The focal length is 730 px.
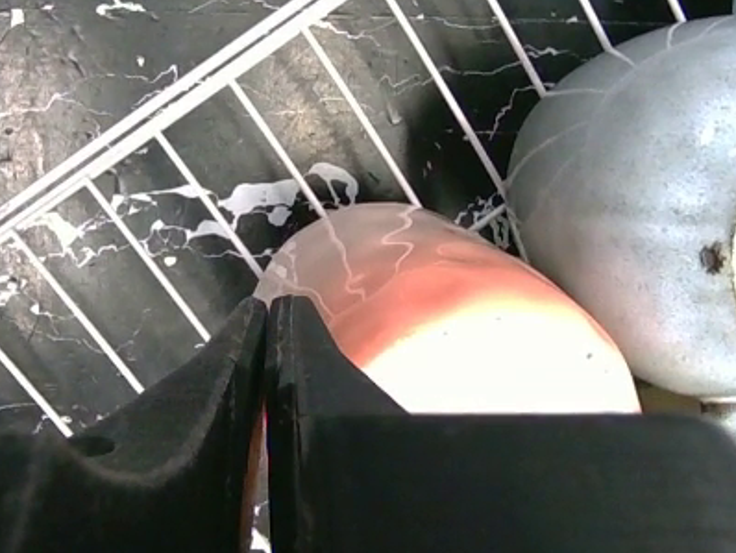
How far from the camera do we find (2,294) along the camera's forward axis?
9.94 inches

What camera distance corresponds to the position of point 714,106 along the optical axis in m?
0.16

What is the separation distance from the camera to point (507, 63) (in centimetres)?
27.2

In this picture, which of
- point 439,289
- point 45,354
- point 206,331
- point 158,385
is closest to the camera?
point 158,385

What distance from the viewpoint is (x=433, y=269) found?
6.16 inches

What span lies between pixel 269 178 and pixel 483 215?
3.31 inches

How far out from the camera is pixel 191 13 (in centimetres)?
24.2

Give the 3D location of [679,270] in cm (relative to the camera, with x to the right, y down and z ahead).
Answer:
(6.7, -0.1, 16.2)

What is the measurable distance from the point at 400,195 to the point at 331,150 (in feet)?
0.10

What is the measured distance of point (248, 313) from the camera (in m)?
0.13

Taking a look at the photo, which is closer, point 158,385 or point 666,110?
point 158,385

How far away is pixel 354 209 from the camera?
0.21m

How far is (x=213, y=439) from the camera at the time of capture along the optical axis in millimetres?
82

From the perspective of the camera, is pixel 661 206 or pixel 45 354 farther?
pixel 45 354

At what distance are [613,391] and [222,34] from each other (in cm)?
17.3

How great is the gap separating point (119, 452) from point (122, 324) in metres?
0.21

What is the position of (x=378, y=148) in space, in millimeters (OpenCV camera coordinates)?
(4, -47, 269)

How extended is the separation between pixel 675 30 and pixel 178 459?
167 millimetres

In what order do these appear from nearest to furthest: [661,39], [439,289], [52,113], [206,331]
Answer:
[206,331] < [439,289] < [661,39] < [52,113]

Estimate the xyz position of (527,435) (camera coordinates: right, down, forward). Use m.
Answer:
(0.007, 0.007, 0.034)

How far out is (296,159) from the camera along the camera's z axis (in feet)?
0.86

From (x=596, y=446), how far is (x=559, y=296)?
0.419ft

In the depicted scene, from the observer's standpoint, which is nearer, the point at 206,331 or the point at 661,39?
the point at 206,331
